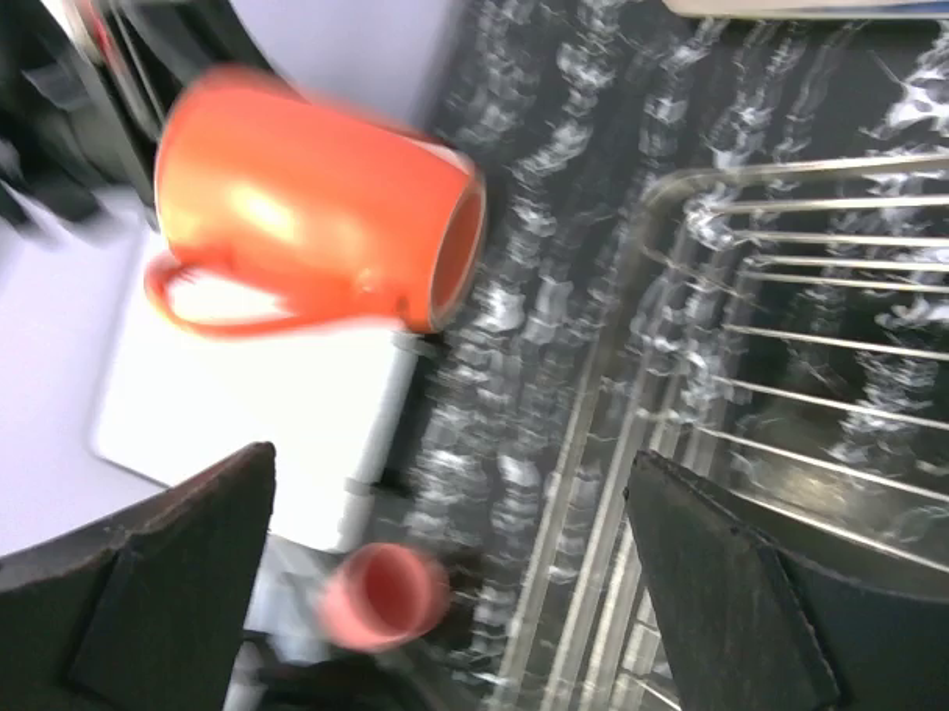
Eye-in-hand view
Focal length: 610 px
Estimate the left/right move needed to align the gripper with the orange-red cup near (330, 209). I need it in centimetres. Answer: 3.9cm to the left
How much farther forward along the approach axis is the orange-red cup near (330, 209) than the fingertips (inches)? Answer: 3.6in
